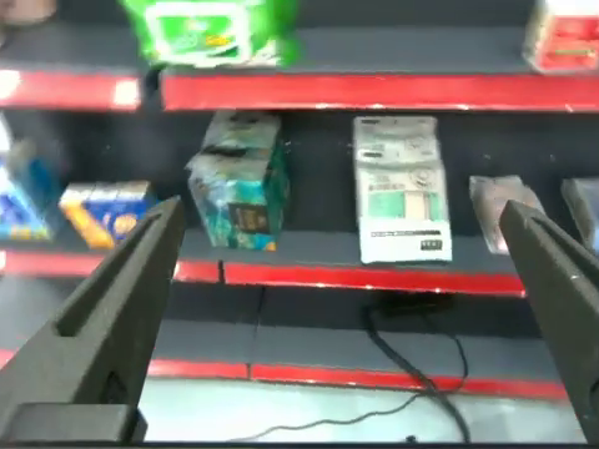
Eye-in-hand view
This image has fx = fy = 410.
Q1. Depth of the spot at (285, 374) from the viewer in centimetres?
A1. 104.2

Q2. What is the direct line distance between the spot at (216, 132) and the spot at (471, 139) in centimetres?
A2. 54.6

Q3. What's the depth to the spot at (477, 261) in centimetres?
A3. 76.9

Q4. Can you tell how far the spot at (471, 139) is from the camera in centimetres?
A4. 88.0

